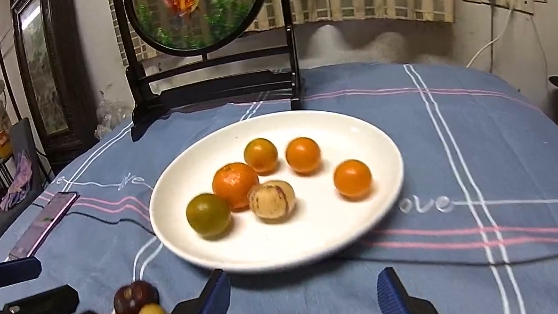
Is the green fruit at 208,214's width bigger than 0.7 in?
yes
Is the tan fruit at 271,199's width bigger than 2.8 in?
no
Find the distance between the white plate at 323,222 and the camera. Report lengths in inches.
approximately 9.8 in
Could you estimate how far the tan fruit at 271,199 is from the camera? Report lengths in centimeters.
approximately 23.9 cm
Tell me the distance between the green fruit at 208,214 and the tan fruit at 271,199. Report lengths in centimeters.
approximately 5.4 cm
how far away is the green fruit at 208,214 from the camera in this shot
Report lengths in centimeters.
approximately 23.3 cm
